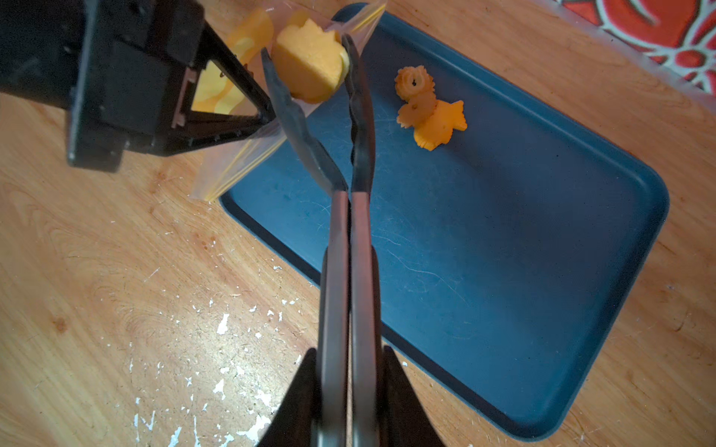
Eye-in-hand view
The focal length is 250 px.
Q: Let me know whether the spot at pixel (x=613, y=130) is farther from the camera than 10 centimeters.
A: Yes.
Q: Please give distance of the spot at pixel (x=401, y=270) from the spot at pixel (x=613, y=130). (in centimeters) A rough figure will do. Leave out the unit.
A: 26
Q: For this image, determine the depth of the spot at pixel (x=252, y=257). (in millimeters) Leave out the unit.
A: 263
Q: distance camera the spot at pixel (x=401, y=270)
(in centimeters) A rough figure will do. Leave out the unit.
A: 25
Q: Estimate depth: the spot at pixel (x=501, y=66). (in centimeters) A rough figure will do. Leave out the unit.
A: 28
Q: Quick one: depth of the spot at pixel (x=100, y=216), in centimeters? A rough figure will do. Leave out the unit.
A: 28
